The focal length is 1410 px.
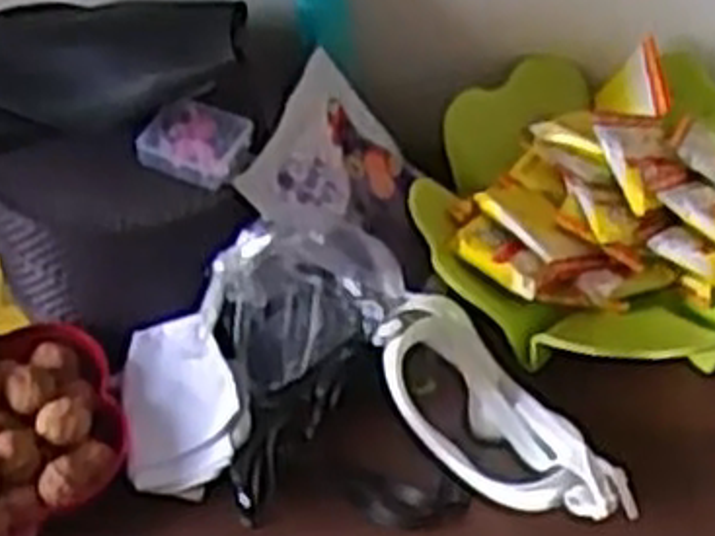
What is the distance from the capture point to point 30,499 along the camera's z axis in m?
0.906

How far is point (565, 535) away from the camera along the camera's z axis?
0.900 meters

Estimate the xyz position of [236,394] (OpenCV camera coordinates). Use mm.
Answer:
(-83, 87, 966)

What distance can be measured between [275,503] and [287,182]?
9.18 inches

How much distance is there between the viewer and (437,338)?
97.3 centimetres

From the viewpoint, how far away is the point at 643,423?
0.984m

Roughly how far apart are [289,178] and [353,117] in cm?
10.6

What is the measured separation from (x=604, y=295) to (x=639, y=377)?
0.065m

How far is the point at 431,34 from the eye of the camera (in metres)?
1.151

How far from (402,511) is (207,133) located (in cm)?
29.4

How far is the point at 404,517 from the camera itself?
0.918 metres

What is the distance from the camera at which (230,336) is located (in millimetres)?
1003

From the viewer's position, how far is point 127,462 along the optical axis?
94.4 centimetres

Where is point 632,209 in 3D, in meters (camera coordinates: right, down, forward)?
(0.193, -0.041, 0.990)

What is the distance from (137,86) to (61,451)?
0.255 m

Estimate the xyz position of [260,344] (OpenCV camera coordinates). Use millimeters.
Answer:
(-70, 55, 1017)

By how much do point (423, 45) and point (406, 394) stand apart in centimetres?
33.8

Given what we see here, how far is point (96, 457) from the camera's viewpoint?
0.927 m
